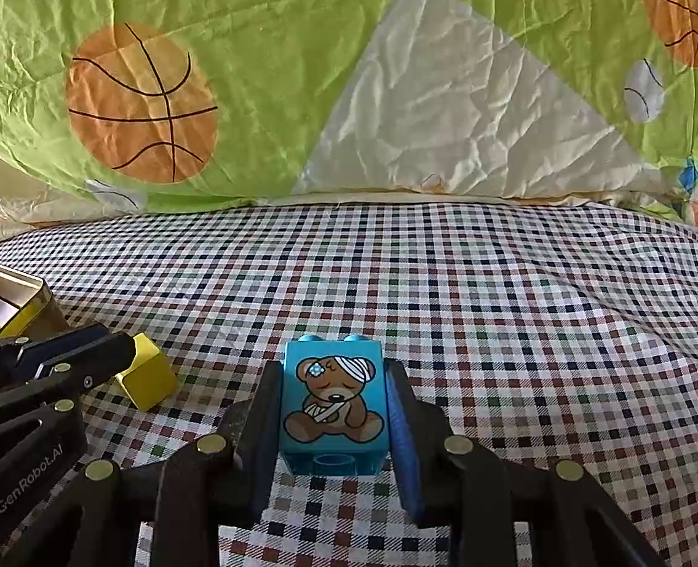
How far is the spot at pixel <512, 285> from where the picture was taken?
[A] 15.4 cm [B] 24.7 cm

[B] 24.7 cm

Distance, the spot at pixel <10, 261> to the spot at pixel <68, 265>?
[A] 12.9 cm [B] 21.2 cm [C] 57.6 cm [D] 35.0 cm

[A] 12.9 cm

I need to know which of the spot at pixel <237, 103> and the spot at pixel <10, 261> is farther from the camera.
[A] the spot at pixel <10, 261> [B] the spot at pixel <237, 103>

[A] the spot at pixel <10, 261>

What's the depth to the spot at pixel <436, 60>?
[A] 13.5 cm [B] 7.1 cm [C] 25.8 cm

[C] 25.8 cm

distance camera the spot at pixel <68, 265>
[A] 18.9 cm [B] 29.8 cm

[B] 29.8 cm

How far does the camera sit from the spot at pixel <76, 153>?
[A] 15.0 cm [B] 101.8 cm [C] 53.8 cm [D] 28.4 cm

[D] 28.4 cm

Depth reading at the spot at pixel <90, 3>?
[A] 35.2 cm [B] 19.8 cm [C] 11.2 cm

[B] 19.8 cm

